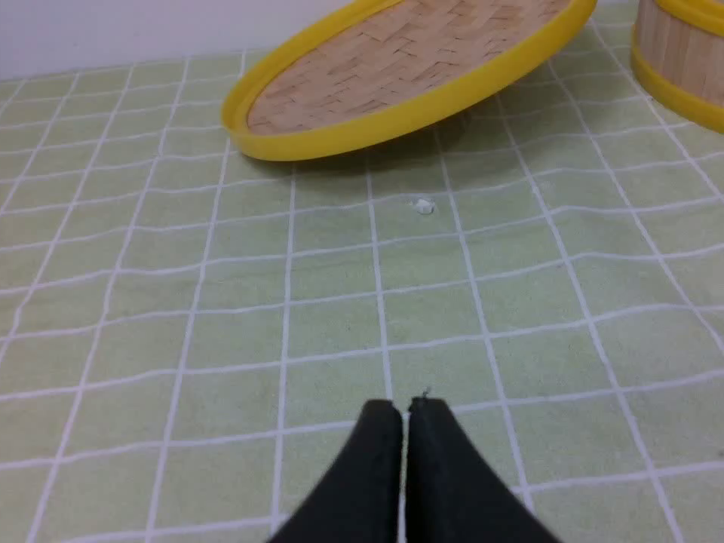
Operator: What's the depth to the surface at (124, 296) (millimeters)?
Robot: 366 mm.
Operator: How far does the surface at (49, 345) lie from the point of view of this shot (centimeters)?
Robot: 34.5 cm.
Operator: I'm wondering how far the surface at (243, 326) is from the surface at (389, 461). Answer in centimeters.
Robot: 25.3 cm.
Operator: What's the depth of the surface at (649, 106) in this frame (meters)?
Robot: 0.442 m.
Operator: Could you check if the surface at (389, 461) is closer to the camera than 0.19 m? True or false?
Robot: True.
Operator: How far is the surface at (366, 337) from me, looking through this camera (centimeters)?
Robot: 32.1 cm.
